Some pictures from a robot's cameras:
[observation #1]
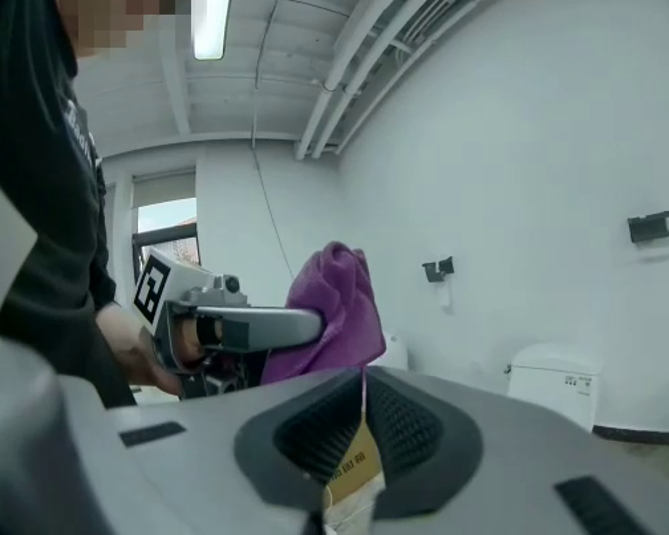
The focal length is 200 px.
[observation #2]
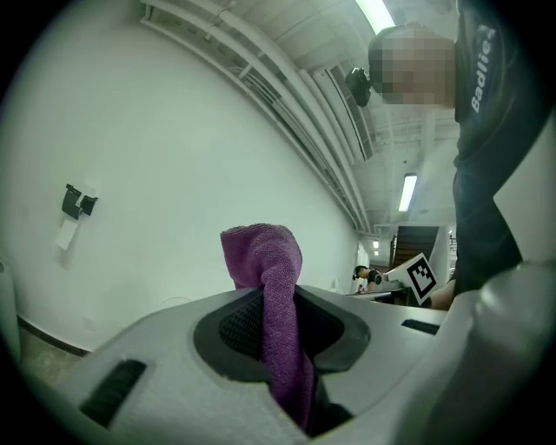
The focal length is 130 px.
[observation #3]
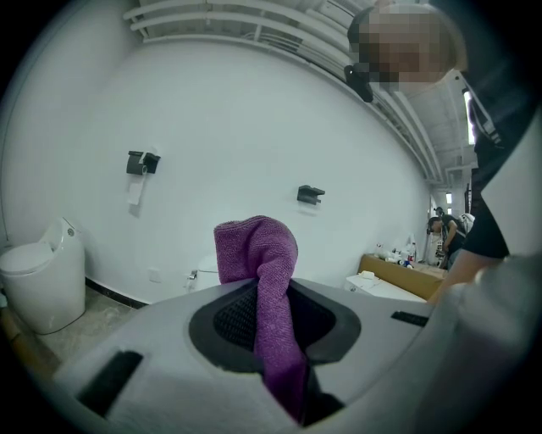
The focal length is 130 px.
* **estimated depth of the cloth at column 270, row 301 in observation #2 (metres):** 0.08
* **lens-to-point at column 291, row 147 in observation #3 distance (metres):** 0.87
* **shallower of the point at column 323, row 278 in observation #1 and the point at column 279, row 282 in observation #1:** point at column 323, row 278 in observation #1
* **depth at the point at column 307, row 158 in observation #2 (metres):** 1.65
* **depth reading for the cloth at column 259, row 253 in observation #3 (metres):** 0.10
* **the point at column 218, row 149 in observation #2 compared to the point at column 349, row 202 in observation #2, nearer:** point at column 218, row 149 in observation #2
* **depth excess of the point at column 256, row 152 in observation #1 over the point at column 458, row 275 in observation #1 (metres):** 0.89
